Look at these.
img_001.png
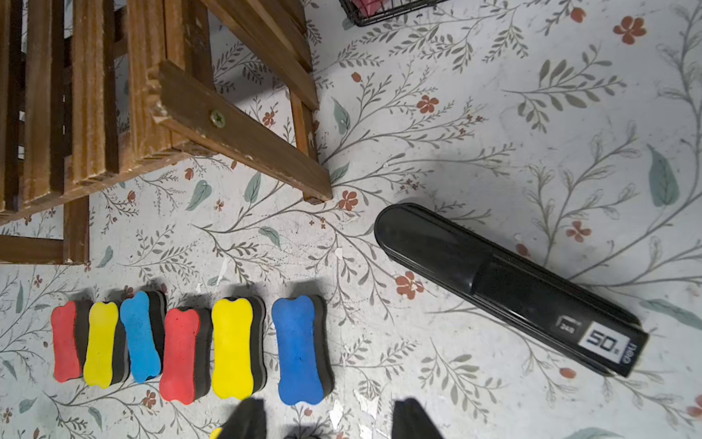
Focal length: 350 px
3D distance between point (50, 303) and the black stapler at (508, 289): 46.0 cm
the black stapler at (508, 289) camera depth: 19.2 cm
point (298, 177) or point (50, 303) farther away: point (50, 303)
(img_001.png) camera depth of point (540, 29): 25.2 cm
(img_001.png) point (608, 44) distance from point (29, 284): 59.2 cm
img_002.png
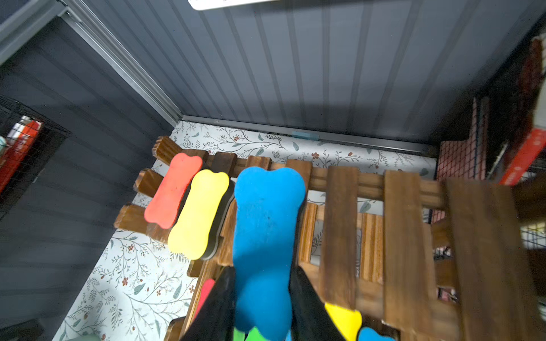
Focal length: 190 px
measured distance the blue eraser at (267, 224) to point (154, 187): 15.6 cm
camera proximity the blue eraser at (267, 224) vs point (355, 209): the blue eraser at (267, 224)
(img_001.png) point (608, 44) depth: 23.7 cm
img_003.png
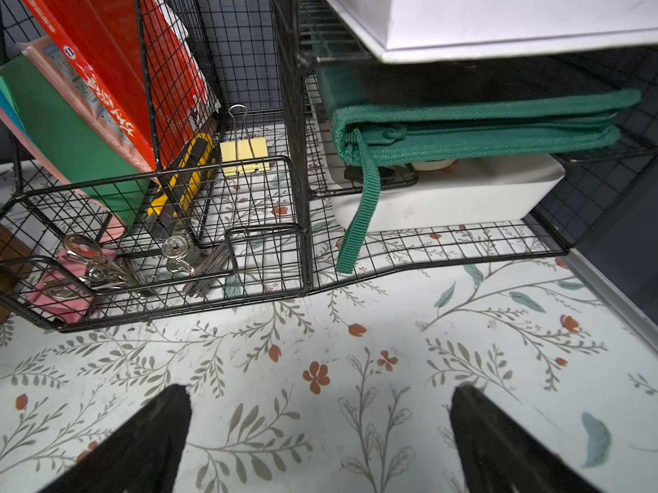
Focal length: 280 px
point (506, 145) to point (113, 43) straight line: 30.2 cm
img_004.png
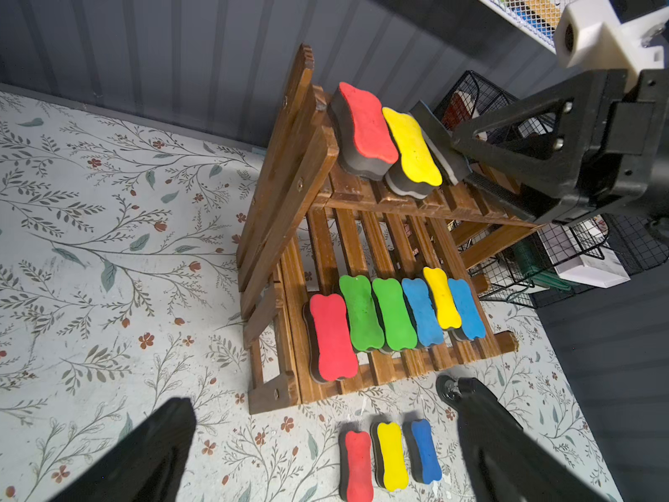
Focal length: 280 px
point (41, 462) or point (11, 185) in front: point (41, 462)
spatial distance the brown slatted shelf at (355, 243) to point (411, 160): 14.0 cm
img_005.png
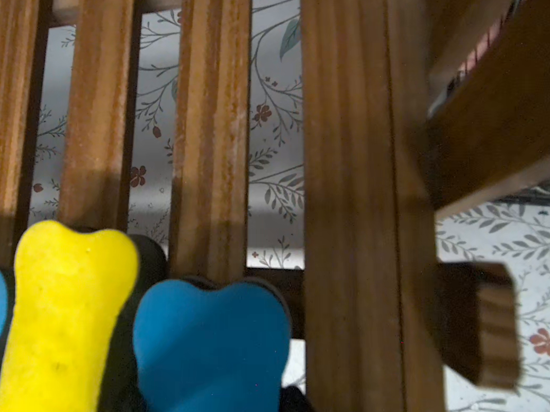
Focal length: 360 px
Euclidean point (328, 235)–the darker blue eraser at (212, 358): 4.4 cm
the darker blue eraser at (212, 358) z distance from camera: 8.1 cm
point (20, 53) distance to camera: 12.1 cm
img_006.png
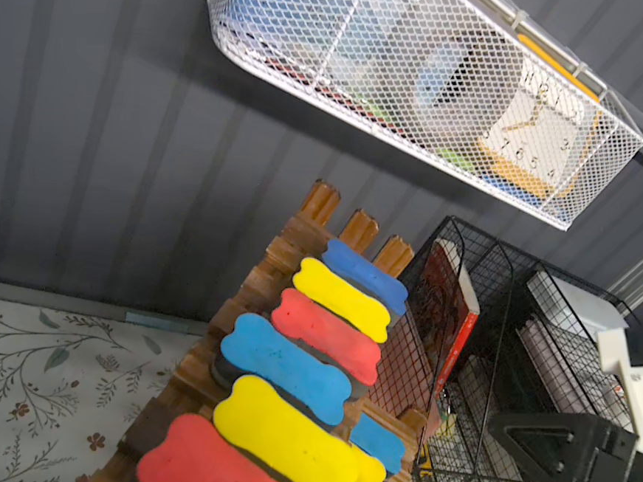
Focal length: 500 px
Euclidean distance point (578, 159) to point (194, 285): 44.9 cm
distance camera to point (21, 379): 47.4 cm
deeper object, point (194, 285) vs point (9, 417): point (194, 285)
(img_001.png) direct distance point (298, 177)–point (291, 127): 9.3 cm
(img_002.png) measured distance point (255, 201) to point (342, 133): 45.9 cm
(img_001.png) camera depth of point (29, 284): 39.1 cm
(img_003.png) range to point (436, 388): 17.2 cm
